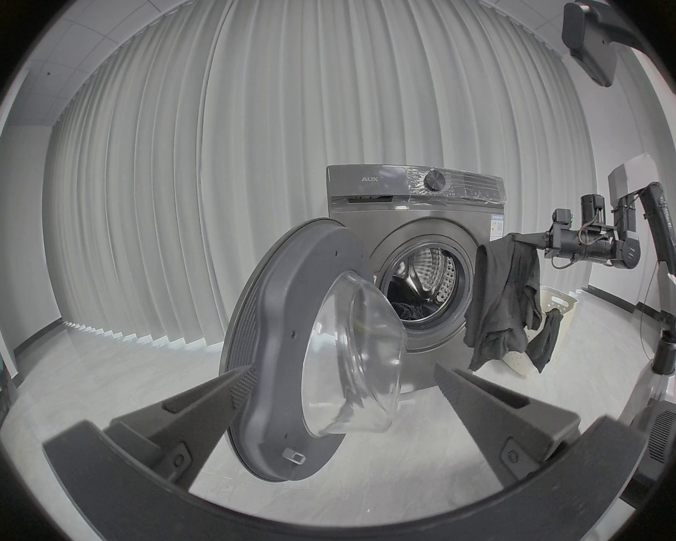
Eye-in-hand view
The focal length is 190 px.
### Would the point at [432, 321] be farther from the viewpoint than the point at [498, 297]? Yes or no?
Yes.

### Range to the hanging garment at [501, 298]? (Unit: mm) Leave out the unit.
302

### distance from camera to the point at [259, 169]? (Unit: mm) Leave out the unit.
796

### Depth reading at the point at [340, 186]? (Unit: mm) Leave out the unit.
463

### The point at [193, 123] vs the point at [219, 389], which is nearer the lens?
point at [219, 389]

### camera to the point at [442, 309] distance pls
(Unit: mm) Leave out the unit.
652

